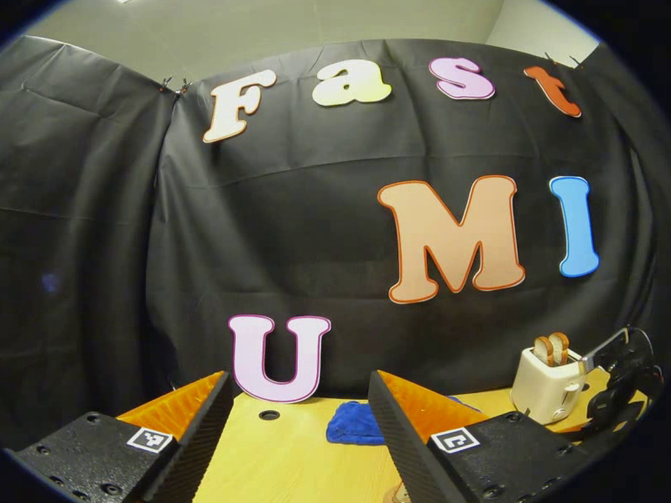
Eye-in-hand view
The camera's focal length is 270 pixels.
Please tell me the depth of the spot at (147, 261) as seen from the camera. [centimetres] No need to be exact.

Around 74 centimetres.

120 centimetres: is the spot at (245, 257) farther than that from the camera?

nope

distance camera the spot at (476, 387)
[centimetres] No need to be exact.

59 centimetres, roughly.

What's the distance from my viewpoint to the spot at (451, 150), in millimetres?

The camera is 605 millimetres from the spot at (451, 150).

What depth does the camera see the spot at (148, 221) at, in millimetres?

Approximately 736 millimetres.

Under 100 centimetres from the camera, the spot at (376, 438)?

yep

